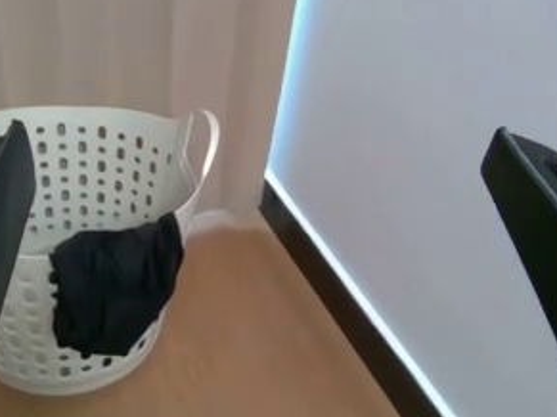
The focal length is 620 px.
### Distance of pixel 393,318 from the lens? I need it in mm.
1018 millimetres.

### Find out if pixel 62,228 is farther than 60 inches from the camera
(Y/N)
N.

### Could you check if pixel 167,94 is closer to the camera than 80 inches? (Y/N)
Y.

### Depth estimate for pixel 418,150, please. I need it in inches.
35.5 inches.

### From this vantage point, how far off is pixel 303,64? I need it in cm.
112.6 centimetres.

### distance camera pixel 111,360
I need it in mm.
912 millimetres.

